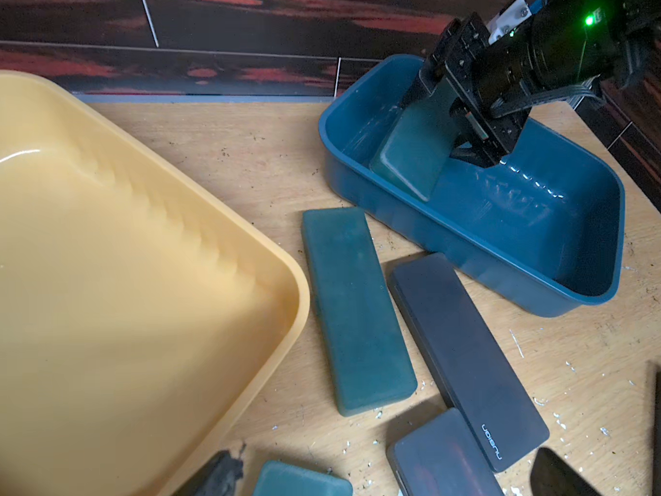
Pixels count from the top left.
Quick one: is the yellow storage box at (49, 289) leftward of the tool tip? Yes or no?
yes

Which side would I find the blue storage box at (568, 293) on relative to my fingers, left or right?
The answer is right.

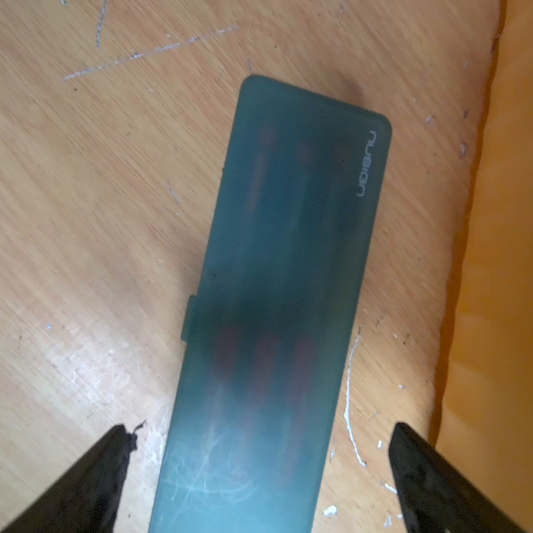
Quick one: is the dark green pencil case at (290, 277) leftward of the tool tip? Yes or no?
no

